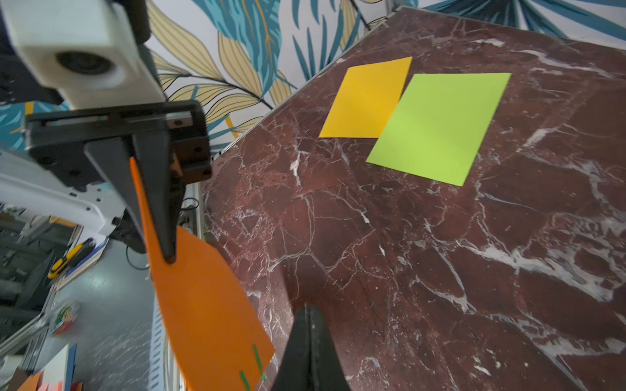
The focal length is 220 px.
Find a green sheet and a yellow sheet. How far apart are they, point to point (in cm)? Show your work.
Green sheet: pixel (429, 141), depth ≈ 35.8 cm
Yellow sheet: pixel (370, 90), depth ≈ 48.1 cm
Offset across the image ≈ 14.5 cm
Depth offset = 48.1 - 35.8 = 12.3 cm
Straight-line distance = √(offset across the image² + depth offset²) = √(14.5² + 12.3²) = 19.0 cm
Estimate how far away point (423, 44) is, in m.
0.477
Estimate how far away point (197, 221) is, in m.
0.527
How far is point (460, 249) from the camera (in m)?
0.269
